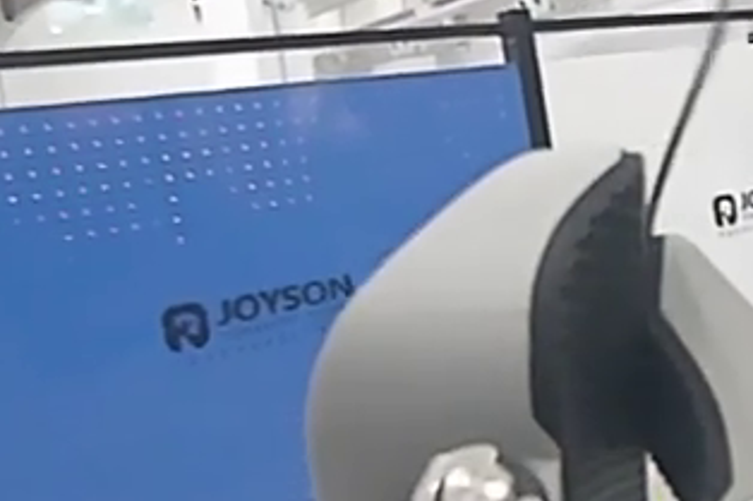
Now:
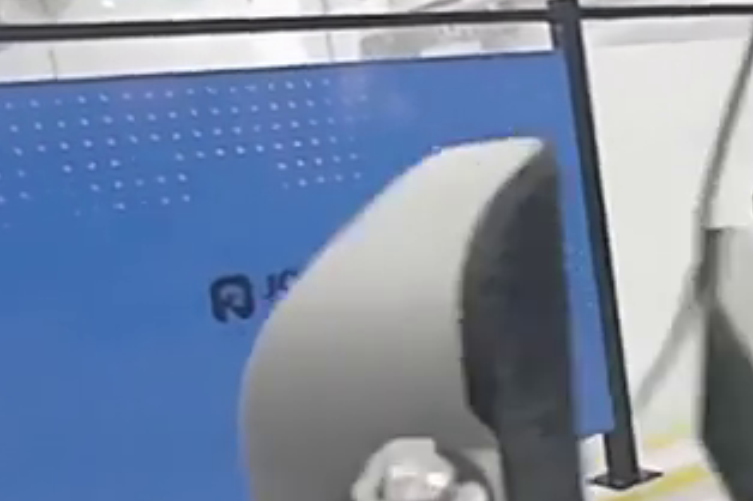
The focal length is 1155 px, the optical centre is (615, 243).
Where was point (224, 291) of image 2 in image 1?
[177, 319]
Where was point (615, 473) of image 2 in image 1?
hidden
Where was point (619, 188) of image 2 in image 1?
hidden
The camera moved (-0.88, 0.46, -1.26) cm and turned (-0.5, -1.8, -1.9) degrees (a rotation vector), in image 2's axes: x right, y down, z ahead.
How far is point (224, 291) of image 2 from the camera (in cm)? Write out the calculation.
In image 1: (177, 319)
Lens distortion: small
Without the rotation = (177, 319) rotated by (0.5, 1.8, 1.9) degrees = (216, 294)
Disparity in x = 216 - 224 = -8 px, too small to triangulate
Depth ≈ 214.5 cm
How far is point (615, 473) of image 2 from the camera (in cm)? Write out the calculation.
In image 1: hidden, so can't triangulate
Depth ≈ 271.0 cm
